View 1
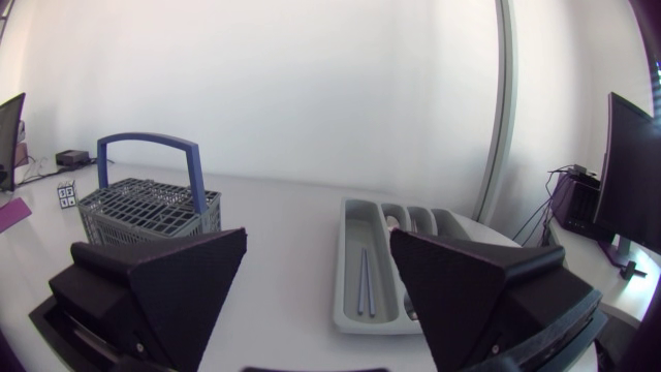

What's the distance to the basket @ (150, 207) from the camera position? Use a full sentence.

From the look of it, the basket @ (150, 207) is 0.256 m from the camera.

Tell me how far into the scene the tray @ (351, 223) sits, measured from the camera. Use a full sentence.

Seen from the camera, the tray @ (351, 223) lies at a depth of 0.547 m.

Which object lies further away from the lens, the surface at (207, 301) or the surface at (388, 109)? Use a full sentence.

Of the pair the surface at (207, 301) and the surface at (388, 109), the one farther out is the surface at (388, 109).

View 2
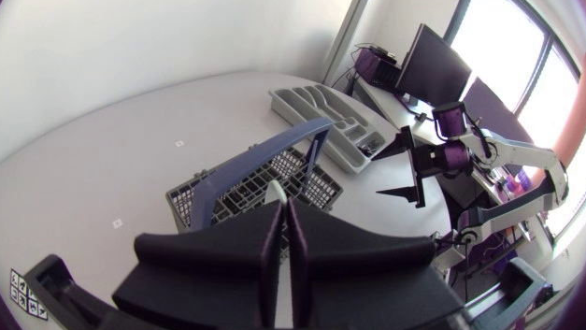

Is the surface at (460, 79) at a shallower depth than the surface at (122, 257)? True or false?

False

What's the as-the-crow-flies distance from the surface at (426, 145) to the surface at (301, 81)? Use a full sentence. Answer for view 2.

The 3D distance between the surface at (426, 145) and the surface at (301, 81) comes to 0.724 m.

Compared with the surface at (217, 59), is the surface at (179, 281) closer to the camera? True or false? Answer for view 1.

True

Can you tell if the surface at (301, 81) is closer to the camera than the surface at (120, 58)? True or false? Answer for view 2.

False

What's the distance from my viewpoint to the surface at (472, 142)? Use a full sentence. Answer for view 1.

The camera is separated from the surface at (472, 142) by 0.793 m.

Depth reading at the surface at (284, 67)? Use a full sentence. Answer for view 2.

The surface at (284, 67) lies at roughly 1.037 m from the camera.

